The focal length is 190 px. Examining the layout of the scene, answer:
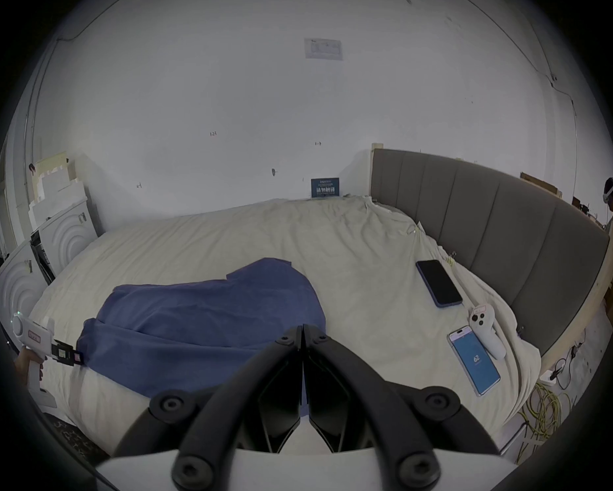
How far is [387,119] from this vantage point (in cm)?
93.8

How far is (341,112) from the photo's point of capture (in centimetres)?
90.8

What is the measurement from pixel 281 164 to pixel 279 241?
618mm

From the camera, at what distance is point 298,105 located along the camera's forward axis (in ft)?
2.841

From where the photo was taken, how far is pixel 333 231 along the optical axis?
2.170 ft

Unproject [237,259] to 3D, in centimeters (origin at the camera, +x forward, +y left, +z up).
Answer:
(54.3, 21.1, -4.2)

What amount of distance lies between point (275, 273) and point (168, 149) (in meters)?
1.103

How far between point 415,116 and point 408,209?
0.833 meters

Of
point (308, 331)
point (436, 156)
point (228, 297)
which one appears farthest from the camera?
point (436, 156)

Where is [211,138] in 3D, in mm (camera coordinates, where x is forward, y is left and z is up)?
(886, 553, 624)

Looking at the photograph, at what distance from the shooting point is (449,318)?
1.016 ft

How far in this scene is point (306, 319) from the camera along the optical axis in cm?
35.3

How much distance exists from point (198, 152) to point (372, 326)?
1204mm

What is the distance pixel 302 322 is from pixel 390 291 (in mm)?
214

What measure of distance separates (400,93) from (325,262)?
48.01 inches

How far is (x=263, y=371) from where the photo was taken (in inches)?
2.41

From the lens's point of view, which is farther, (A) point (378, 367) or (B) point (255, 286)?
(B) point (255, 286)

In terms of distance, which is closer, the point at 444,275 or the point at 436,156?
the point at 444,275

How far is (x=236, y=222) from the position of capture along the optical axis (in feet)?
2.656

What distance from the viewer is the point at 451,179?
430mm

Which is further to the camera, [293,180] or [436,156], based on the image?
[293,180]

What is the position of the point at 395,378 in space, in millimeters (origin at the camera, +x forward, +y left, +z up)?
(234, -146, -219)

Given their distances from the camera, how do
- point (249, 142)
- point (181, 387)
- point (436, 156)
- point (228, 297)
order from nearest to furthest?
point (181, 387), point (228, 297), point (436, 156), point (249, 142)
